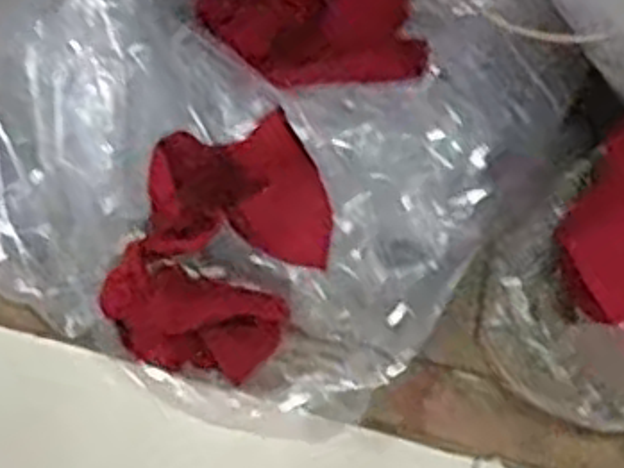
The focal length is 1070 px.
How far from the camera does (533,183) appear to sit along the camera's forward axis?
2.092ft

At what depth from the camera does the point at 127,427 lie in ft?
1.924

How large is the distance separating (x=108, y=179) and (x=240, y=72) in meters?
0.092

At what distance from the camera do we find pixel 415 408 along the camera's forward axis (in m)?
0.607

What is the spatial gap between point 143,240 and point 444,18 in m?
0.206

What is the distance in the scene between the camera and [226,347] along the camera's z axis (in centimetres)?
59.6

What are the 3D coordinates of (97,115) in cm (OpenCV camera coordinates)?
(-11.6, -6.4, 58.0)

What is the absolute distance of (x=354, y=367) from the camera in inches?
23.81

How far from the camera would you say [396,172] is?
1.893 feet

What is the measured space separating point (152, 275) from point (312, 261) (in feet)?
0.289

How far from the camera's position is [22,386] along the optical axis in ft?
1.954

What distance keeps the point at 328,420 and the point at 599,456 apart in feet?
0.503

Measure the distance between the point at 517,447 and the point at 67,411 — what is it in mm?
252

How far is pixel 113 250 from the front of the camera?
0.590 metres

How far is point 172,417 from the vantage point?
1.945 feet

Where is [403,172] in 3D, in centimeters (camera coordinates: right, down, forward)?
(4.9, -3.3, 57.8)

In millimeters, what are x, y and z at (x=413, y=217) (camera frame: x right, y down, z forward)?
(55, -9, 581)

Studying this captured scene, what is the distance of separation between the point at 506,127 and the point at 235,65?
16.2 cm
